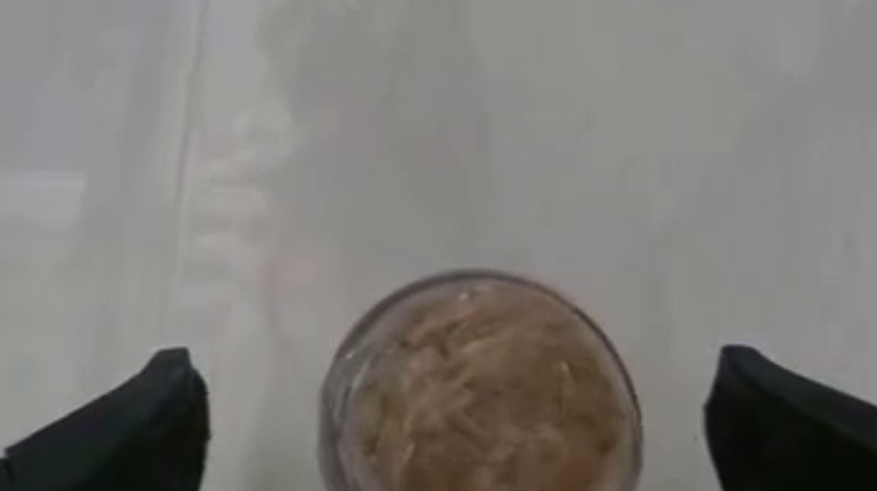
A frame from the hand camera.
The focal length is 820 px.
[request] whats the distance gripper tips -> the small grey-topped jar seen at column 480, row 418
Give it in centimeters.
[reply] 1.9 centimeters
